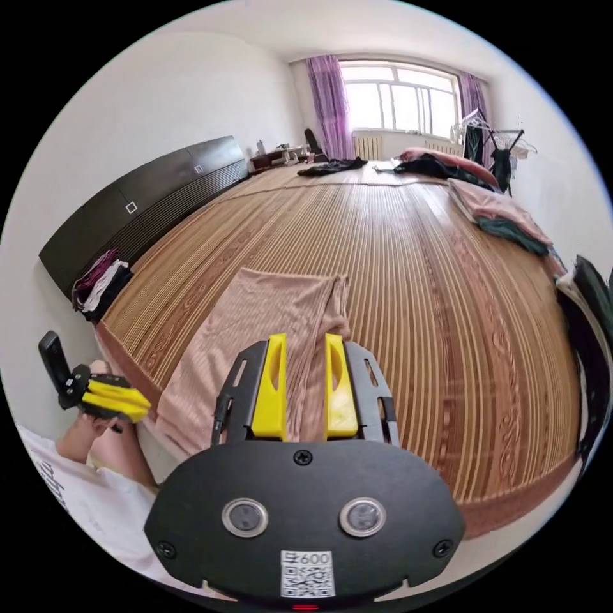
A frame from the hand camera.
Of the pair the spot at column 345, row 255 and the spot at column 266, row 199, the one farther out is the spot at column 266, row 199.
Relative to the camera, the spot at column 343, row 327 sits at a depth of 0.274 m.
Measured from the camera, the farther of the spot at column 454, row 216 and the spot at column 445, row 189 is the spot at column 445, row 189.
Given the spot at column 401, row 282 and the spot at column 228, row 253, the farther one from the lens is the spot at column 228, row 253.
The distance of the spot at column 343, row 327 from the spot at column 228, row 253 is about 0.434 m.
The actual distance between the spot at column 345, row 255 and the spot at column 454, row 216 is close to 0.419 m.
